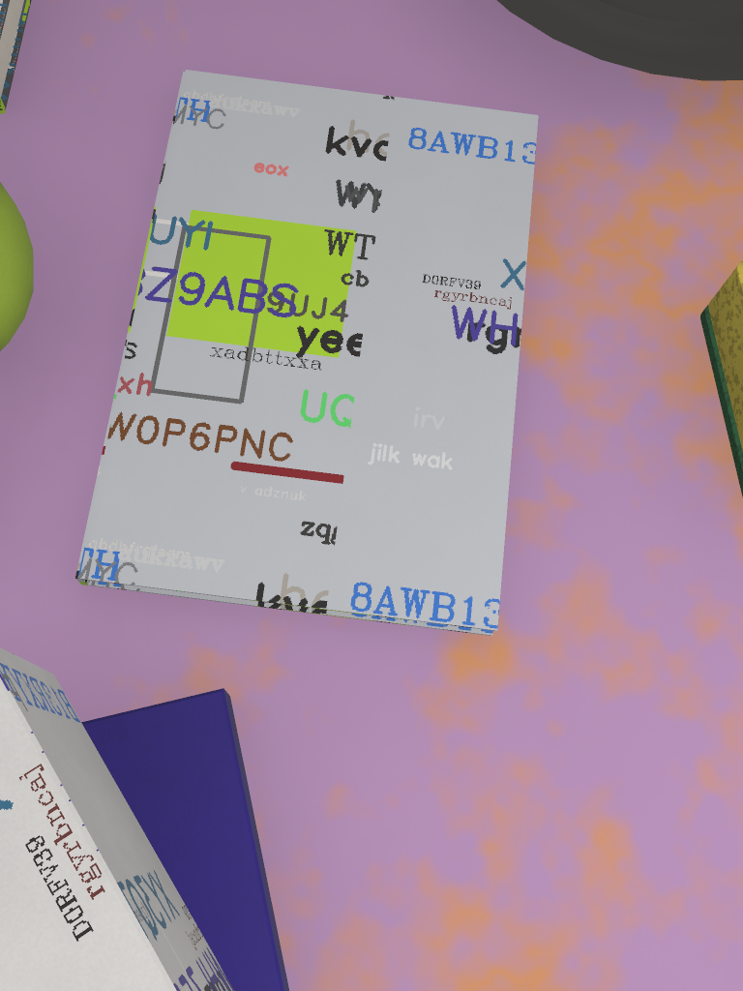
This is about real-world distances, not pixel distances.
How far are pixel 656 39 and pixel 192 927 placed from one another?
1.019ft

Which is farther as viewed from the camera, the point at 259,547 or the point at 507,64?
the point at 507,64

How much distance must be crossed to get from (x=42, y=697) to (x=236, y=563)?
0.071 metres

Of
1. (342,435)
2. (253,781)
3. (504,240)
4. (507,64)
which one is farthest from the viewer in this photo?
(507,64)

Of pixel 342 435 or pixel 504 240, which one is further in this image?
pixel 504 240

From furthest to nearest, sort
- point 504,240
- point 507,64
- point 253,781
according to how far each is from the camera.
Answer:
point 507,64
point 504,240
point 253,781

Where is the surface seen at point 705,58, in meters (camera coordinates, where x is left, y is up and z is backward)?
(-0.110, 0.144, -0.329)

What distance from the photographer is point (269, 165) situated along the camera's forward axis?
31.9cm

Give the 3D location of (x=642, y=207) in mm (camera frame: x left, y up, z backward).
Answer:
(-90, 96, -331)

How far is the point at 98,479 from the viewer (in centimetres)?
28.6

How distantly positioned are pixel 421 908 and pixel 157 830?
7.3 cm

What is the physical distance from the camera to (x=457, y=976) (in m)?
0.259

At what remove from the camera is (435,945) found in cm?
26.1

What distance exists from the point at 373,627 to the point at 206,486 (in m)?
0.063

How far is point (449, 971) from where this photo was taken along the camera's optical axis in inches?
10.19

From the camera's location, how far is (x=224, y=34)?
1.130 feet

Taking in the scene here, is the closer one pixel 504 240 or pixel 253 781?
pixel 253 781

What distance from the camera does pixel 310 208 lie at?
31.5 centimetres

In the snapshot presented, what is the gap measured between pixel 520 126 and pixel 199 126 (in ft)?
0.344

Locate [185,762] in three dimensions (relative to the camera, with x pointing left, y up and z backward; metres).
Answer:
(0.047, -0.067, -0.252)

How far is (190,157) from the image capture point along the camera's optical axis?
318 millimetres

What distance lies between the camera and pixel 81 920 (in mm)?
186

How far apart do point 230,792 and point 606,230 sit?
212mm
